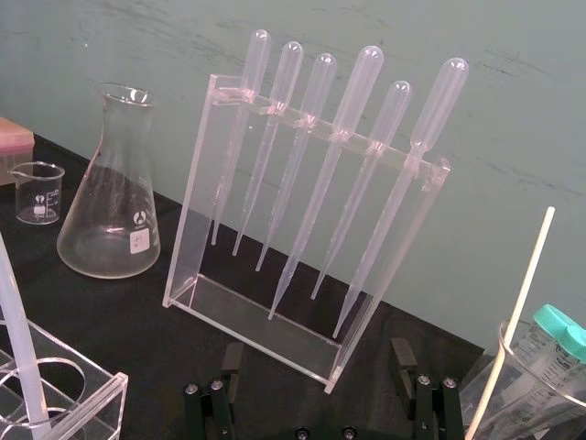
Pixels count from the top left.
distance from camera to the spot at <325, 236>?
The camera is separated from the spot at <325, 236> by 68.8 cm.

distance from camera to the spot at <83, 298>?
The camera is separated from the spot at <83, 298> by 28.2 cm.

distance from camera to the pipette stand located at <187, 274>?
The camera is separated from the pipette stand located at <187, 274> by 31.1 cm.

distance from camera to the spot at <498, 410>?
The camera is separated from the spot at <498, 410> by 24.5 cm.

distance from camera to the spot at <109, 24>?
The camera is separated from the spot at <109, 24> by 71.0 cm.

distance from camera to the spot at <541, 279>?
The camera is separated from the spot at <541, 279> by 58.1 cm.

